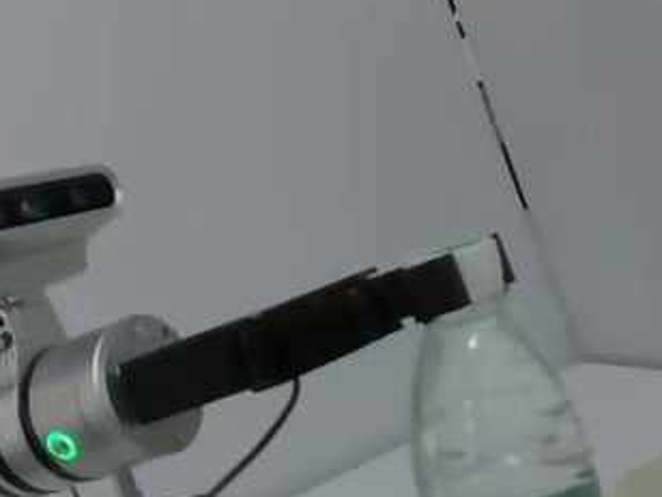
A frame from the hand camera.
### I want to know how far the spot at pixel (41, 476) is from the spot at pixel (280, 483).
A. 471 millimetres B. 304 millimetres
A

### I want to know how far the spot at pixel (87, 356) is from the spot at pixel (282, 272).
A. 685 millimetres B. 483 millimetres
B

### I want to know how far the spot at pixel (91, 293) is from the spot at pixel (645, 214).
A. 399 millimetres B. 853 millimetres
A

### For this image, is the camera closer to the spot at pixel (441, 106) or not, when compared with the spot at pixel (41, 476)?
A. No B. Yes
A

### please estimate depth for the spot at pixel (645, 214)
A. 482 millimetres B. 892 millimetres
B

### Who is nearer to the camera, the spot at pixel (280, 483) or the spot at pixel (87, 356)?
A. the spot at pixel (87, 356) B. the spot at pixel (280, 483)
A

